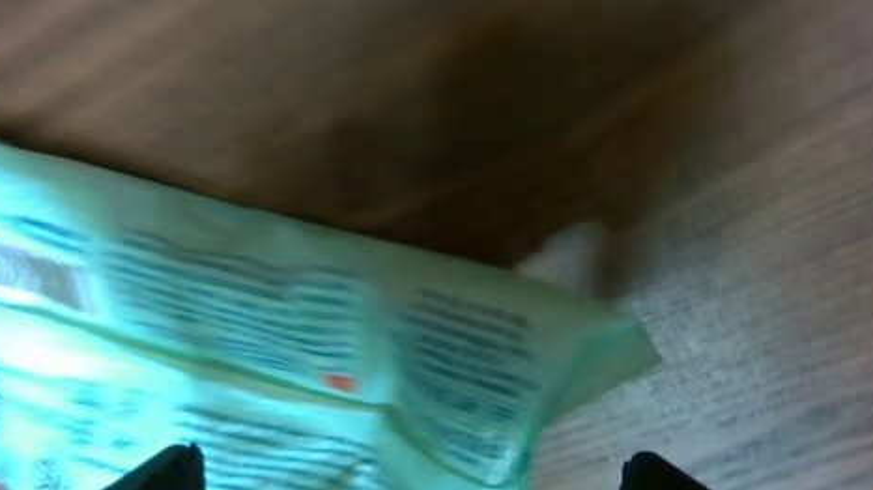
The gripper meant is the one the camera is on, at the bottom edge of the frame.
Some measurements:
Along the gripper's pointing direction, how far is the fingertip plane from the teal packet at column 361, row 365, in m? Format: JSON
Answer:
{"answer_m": 0.013}
